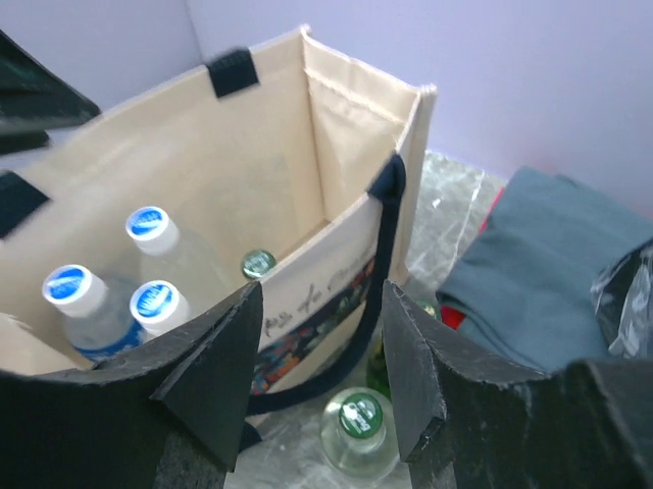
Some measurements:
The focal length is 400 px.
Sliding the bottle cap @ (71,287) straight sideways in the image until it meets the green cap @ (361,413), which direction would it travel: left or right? right
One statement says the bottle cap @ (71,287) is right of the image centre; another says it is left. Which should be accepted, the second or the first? the second
